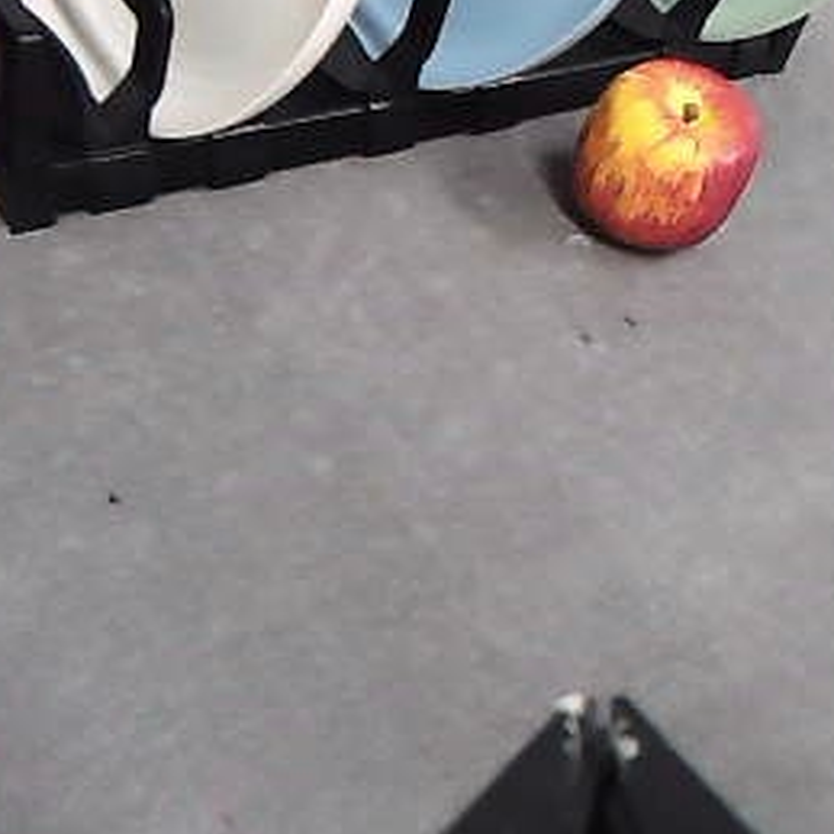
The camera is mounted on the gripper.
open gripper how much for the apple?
2.6 inches
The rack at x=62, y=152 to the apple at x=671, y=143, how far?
8.8 inches
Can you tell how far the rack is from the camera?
19.8 inches
